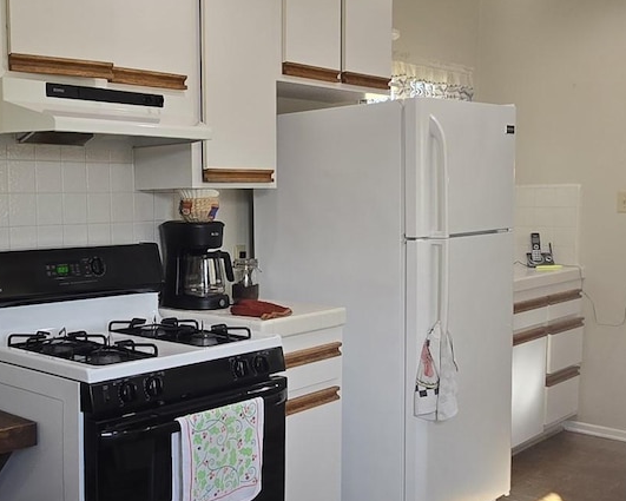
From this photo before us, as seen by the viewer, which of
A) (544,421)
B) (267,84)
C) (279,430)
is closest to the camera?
(279,430)

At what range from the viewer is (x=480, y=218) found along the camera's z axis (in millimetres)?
2822

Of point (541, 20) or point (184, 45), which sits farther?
point (541, 20)

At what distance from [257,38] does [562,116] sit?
219 centimetres

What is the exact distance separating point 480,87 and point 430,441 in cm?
248

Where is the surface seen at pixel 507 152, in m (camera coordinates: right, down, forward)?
(0.76, -0.39, 2.95)

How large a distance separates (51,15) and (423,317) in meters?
1.52

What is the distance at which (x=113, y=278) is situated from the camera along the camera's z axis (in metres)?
2.44

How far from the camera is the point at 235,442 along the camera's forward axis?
2.03 metres

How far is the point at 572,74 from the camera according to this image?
4082 millimetres

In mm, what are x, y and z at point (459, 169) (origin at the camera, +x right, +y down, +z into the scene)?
(525, -293, 2697)

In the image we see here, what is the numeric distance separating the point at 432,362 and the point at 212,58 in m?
1.27

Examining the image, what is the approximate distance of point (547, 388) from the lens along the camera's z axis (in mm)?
3809

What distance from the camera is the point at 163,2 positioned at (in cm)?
230

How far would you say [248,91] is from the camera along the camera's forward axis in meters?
2.59

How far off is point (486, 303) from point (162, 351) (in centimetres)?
137

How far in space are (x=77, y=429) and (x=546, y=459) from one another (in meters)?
2.68

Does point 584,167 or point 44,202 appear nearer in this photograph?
point 44,202

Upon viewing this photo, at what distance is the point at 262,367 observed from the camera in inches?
85.8

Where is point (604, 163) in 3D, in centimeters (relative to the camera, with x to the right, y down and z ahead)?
(154, -46, 399)

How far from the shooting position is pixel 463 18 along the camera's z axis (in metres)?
4.26

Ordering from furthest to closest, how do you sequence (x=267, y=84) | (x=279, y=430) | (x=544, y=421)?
(x=544, y=421), (x=267, y=84), (x=279, y=430)

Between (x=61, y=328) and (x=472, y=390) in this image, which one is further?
(x=472, y=390)
